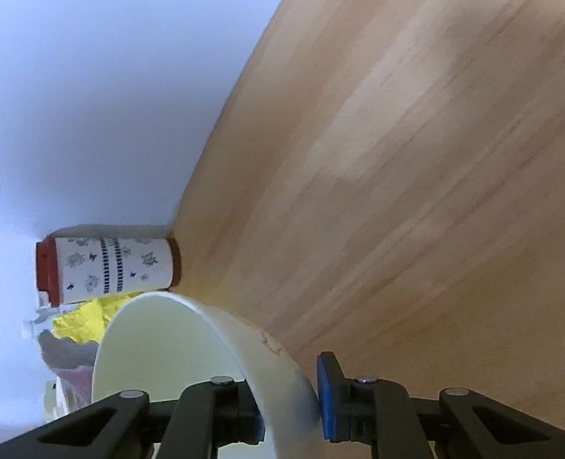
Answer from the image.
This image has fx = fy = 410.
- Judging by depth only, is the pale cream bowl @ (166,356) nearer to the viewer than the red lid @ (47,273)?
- yes
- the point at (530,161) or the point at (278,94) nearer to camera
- the point at (530,161)
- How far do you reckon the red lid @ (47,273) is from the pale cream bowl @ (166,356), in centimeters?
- roughly 31.1 centimetres
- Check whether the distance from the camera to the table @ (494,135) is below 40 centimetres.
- yes
